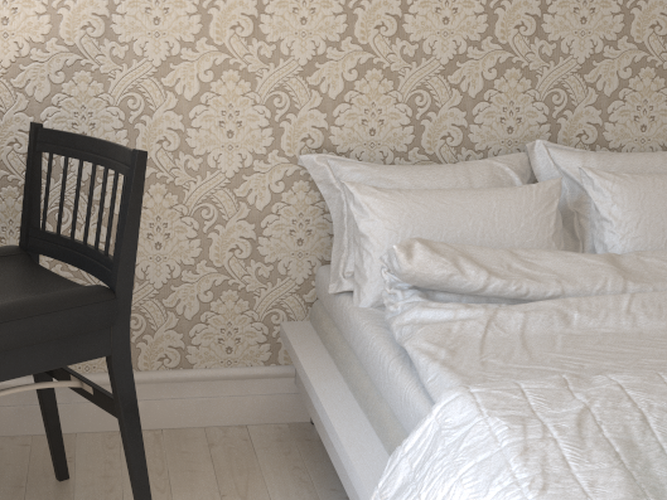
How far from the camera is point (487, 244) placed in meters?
2.64

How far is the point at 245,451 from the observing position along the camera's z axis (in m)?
2.86

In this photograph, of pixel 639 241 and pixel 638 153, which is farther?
pixel 638 153

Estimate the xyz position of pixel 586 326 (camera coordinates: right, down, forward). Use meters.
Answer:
(0.51, 0.15, 2.36)

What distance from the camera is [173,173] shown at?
2806 millimetres

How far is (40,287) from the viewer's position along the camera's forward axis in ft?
7.27

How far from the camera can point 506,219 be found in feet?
8.77

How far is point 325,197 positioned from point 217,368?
1.77ft

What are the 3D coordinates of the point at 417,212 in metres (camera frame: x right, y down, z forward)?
(0.20, -0.09, 2.64)

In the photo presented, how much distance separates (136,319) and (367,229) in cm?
68

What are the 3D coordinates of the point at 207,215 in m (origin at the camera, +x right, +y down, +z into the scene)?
(-0.32, -0.09, 2.85)

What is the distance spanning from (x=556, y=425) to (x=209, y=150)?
4.45 ft

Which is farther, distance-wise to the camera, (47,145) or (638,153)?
(638,153)

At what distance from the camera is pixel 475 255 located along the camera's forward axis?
2.52m

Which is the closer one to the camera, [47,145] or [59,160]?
[47,145]

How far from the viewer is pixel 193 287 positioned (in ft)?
9.50

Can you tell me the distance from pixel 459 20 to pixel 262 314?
0.92 metres

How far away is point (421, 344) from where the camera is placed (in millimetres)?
2230

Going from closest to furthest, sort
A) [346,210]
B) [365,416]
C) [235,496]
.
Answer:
[365,416], [235,496], [346,210]

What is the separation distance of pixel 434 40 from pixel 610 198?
59 centimetres

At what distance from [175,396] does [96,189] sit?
59 centimetres

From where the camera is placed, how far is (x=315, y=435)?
2969 mm

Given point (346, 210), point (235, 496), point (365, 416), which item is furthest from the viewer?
point (346, 210)
